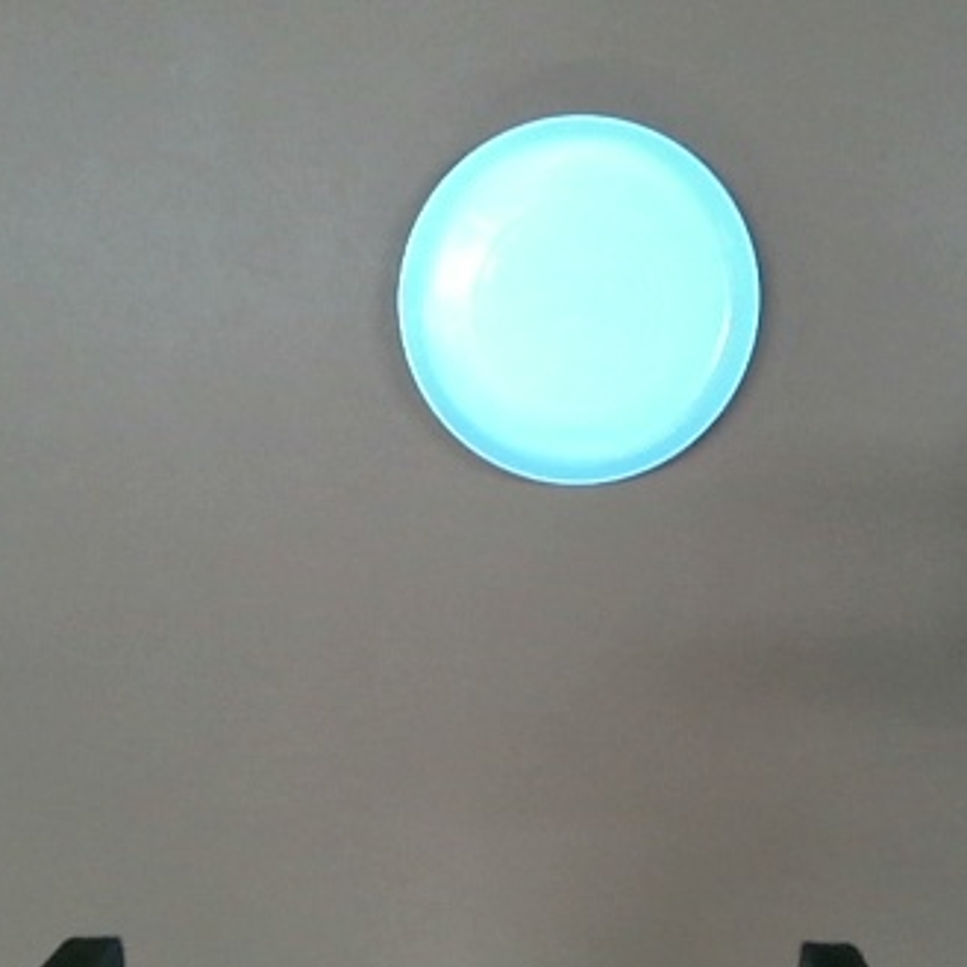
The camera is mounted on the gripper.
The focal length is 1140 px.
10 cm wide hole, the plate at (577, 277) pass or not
Nope.
